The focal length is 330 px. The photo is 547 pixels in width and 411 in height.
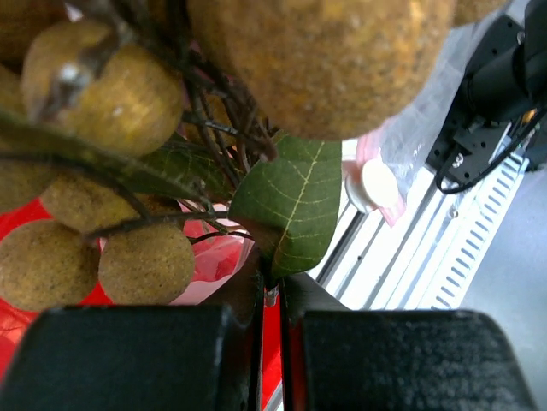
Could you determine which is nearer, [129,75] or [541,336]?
[129,75]

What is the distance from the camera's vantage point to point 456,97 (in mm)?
343

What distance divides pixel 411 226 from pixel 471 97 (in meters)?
0.144

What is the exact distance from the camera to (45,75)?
0.062 meters

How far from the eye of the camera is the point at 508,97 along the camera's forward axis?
0.971 feet

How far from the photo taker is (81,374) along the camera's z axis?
0.097 feet

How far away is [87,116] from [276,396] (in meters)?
0.285

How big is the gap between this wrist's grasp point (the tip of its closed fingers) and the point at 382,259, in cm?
20.7

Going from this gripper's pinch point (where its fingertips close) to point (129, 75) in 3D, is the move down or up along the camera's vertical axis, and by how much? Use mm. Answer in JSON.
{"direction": "up", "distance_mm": 42}

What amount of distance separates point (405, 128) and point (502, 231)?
0.501 feet

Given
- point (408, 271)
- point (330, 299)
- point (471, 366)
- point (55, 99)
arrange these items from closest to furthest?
point (471, 366), point (55, 99), point (330, 299), point (408, 271)

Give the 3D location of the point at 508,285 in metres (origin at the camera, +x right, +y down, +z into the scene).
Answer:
(0.245, 0.087, 0.340)

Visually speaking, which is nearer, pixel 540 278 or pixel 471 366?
pixel 471 366

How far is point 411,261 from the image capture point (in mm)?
325

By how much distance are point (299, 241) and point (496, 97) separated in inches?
12.07

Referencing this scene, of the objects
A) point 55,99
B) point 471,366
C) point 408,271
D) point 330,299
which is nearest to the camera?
point 471,366

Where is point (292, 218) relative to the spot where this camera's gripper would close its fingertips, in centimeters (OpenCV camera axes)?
(0.8, -1.3, -5.0)

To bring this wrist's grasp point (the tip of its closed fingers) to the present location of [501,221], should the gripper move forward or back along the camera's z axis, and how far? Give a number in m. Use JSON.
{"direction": "forward", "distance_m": 0.197}

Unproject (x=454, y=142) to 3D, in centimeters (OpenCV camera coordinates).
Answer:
(18.3, -6.0, 33.4)

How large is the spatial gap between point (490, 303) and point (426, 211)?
11.6 centimetres

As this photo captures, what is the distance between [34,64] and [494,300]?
405 millimetres

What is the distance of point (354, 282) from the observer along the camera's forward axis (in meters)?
0.314

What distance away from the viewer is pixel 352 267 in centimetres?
31.6

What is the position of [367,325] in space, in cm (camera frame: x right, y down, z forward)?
(0.9, 1.2, 3.2)

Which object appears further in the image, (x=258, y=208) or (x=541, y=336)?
(x=541, y=336)

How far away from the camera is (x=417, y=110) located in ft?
1.097

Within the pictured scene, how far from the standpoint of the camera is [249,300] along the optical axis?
81mm
